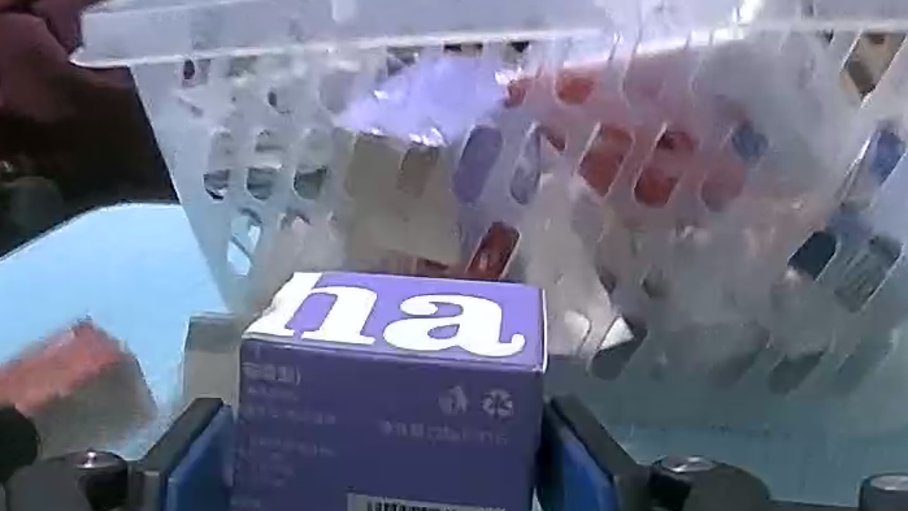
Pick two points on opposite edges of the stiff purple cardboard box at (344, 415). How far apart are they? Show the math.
Real size ≈ 3.8 cm
Opposite edges: (239, 406), (539, 432)
Size in the image = √((539 - 239)² + (432 - 406)²) = 301 px
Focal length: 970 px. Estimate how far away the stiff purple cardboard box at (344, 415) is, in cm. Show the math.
Distance = focal length × real size / size in the image = 970 × 3.8 / 301 = 12.2 cm
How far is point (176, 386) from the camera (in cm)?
32.7
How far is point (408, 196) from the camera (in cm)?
26.4
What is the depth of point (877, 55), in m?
0.190
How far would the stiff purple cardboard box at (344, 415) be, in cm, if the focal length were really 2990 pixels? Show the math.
Distance = focal length × real size / size in the image = 2990 × 3.8 / 301 = 37.7 cm
